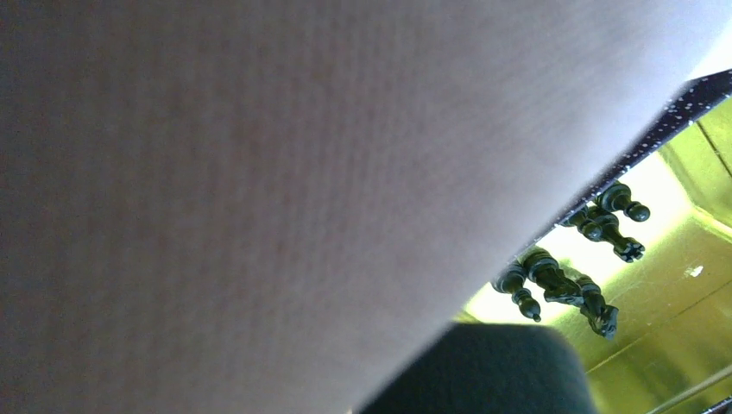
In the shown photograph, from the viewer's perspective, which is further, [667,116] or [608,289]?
[608,289]

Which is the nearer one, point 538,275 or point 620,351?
point 538,275

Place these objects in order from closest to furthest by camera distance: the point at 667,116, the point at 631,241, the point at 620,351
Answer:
the point at 667,116 < the point at 631,241 < the point at 620,351

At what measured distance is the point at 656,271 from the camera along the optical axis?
0.709ft

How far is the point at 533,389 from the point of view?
29mm

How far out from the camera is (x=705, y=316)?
223 mm

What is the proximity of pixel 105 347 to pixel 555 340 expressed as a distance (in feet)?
0.129

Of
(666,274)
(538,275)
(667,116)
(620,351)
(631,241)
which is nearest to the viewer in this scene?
(667,116)

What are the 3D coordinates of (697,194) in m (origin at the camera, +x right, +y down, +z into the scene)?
(0.176, -0.005, 0.194)

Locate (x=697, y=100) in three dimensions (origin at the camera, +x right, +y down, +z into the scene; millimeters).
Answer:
(110, -34, 121)

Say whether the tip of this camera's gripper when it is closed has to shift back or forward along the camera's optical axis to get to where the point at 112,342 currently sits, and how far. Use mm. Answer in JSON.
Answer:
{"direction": "back", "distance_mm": 117}

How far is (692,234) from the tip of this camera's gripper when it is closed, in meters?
0.199

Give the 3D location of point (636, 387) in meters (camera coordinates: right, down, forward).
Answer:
(0.170, 0.113, 0.228)

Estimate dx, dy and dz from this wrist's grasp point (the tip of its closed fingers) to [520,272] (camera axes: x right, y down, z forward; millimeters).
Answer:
(91, 16, 48)

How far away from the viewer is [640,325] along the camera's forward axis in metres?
0.236

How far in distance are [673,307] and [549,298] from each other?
0.112m

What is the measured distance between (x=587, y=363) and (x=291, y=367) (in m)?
0.278

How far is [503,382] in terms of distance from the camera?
3.0 cm

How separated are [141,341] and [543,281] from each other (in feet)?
0.646

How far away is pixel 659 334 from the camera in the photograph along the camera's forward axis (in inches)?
9.30

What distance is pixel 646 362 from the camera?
232 millimetres

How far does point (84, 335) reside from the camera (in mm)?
32

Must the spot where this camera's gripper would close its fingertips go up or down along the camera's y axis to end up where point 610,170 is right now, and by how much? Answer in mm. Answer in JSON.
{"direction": "up", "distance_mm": 31}

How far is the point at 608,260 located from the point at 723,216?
6.3cm

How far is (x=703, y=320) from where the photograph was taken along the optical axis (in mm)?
223

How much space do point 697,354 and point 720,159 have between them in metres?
0.117
